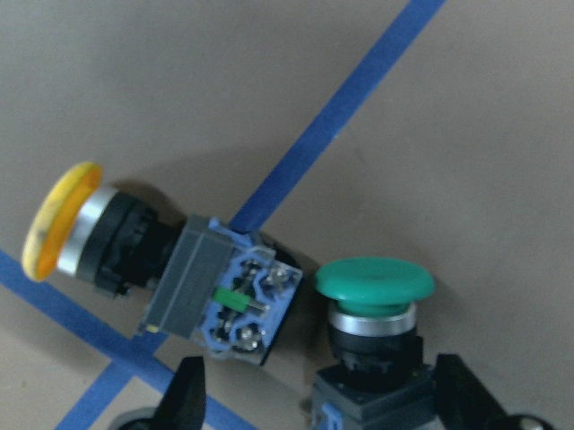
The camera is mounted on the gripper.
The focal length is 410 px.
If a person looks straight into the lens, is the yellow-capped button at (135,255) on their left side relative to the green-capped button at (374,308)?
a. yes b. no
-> b
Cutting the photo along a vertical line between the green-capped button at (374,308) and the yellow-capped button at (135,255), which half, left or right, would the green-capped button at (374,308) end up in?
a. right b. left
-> a
